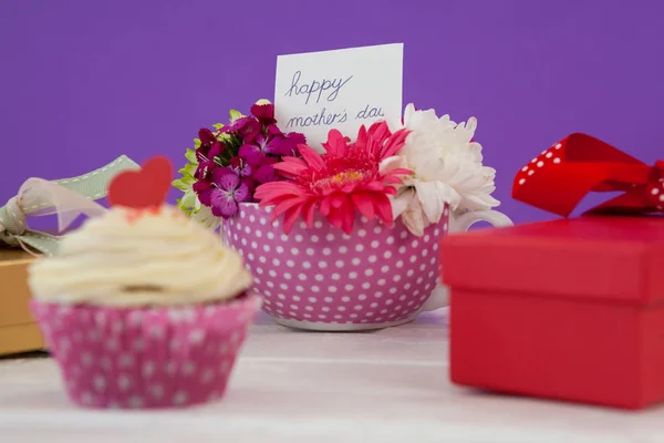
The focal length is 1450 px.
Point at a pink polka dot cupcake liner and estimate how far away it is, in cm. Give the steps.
Pixel: (146, 351)
Opposite edges: (53, 356), (239, 349)
Apparent size = √((239 - 53)² + (356 - 349)²) = 186 px
Actual size ≈ 6.4 cm
Distance from the camera = focal length × actual size / apparent size = 1450 × 6.4 / 186 = 49.9 cm
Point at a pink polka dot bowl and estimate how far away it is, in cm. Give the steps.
Pixel: (338, 270)
Opposite edges: (225, 241), (435, 284)
Apparent size = √((435 - 225)² + (284 - 241)²) = 214 px
Actual size ≈ 9.7 cm
Distance from the camera = focal length × actual size / apparent size = 1450 × 9.7 / 214 = 65.7 cm
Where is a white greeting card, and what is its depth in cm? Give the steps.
Pixel: (339, 90)
Opposite edges: (275, 105), (402, 75)
Apparent size = √((402 - 275)² + (105 - 75)²) = 130 px
Actual size ≈ 6.2 cm
Distance from the camera = focal length × actual size / apparent size = 1450 × 6.2 / 130 = 69.2 cm
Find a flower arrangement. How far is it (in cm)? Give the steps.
Pixel: (338, 172)
Opposite edges: (180, 172), (495, 172)
Apparent size = 495 - 180 = 315 px
Actual size ≈ 14.1 cm
Distance from the camera = focal length × actual size / apparent size = 1450 × 14.1 / 315 = 64.9 cm
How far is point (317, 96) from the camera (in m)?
0.694
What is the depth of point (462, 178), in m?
0.658
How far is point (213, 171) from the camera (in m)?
0.678
